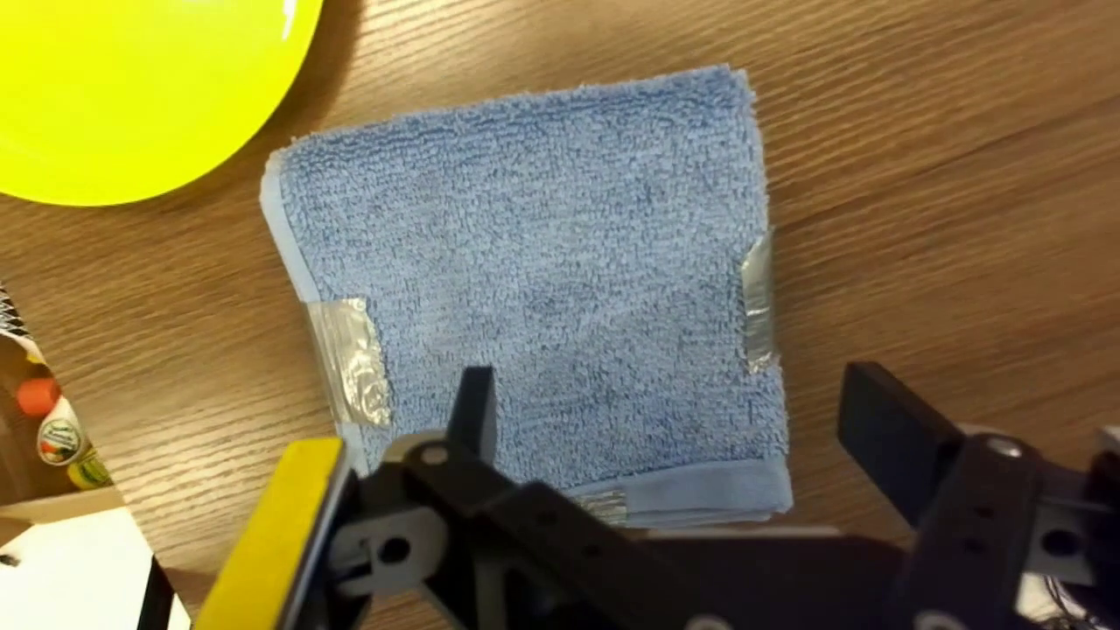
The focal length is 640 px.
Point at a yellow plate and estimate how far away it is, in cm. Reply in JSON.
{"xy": [132, 97], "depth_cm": 23.5}
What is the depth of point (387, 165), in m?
0.219
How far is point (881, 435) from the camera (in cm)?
14.2
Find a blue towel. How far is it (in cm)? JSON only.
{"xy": [542, 289], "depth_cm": 23.0}
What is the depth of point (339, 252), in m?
0.228
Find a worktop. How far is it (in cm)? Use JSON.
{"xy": [919, 220], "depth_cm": 24.5}
